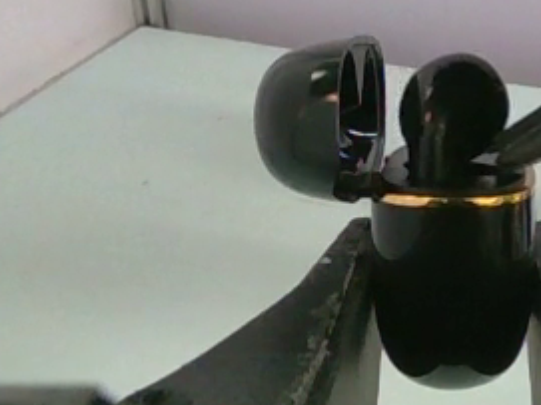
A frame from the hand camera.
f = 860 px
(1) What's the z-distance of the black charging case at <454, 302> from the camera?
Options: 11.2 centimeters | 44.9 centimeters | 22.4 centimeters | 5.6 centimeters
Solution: 11.2 centimeters
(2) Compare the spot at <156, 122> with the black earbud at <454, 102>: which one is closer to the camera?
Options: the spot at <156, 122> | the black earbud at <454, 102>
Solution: the black earbud at <454, 102>
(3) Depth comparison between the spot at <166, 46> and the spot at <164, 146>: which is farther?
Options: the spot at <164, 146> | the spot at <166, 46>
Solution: the spot at <166, 46>
